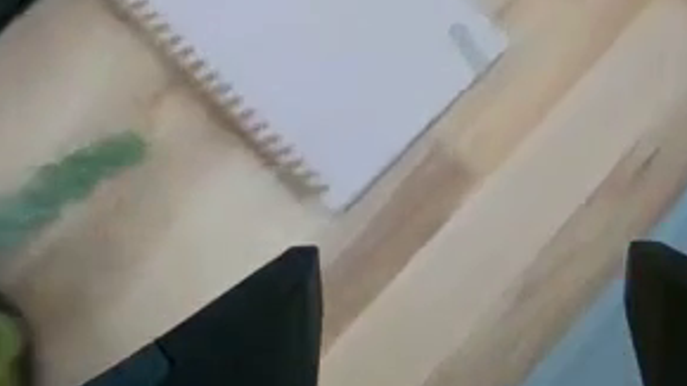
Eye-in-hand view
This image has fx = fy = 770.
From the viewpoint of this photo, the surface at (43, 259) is 15 inches away.
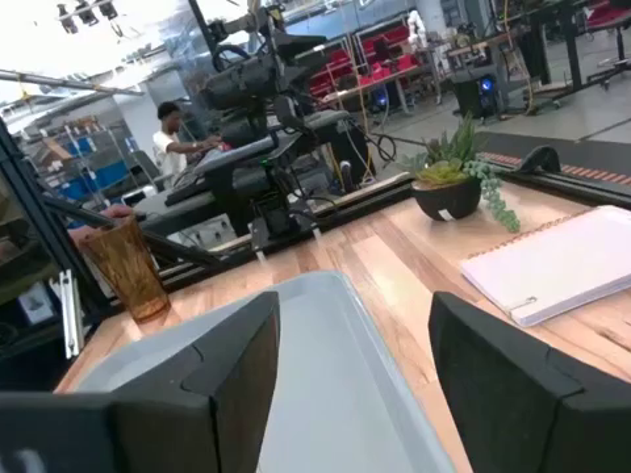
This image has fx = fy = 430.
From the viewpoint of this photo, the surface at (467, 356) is 3 inches away.
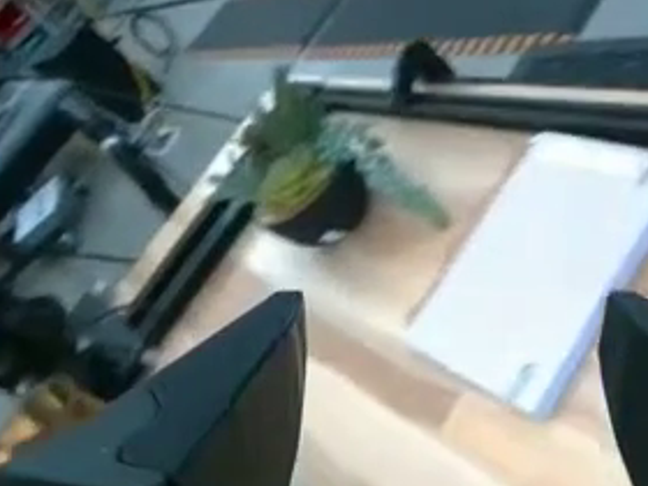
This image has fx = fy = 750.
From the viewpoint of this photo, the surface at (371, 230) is 25 inches away.
